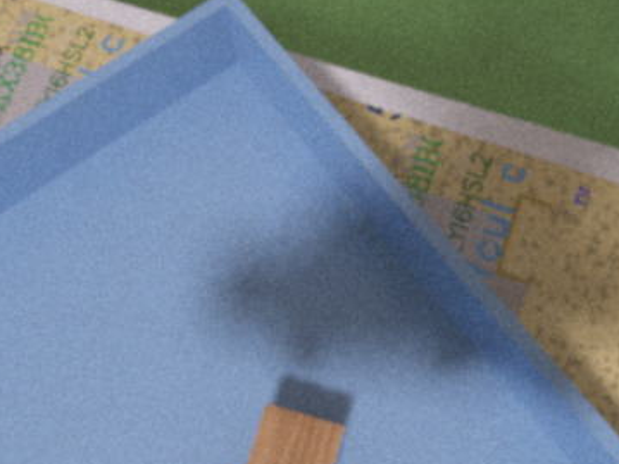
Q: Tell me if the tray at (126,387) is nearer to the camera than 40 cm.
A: Yes
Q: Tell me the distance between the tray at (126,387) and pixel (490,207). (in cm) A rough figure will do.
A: 14 cm
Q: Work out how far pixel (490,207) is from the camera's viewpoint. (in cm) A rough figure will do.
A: 23 cm
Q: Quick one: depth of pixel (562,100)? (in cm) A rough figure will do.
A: 103 cm
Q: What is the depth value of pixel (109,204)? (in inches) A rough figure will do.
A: 9 in
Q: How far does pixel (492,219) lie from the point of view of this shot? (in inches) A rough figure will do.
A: 9 in
